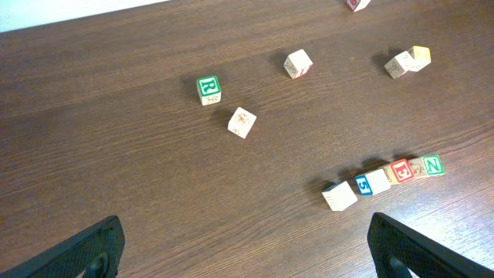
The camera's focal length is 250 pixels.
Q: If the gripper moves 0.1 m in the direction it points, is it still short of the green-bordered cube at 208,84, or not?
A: Yes.
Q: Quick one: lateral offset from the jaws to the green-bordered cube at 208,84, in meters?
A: 0.057 m to the left.
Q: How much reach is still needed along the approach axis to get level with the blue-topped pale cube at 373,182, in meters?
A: 0.223 m.
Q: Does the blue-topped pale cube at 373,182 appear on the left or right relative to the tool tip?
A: Right.
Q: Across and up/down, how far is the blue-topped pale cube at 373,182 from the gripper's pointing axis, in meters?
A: 0.180 m to the right and 0.140 m down.
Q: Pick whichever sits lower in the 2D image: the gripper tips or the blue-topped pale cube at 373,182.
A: The gripper tips.
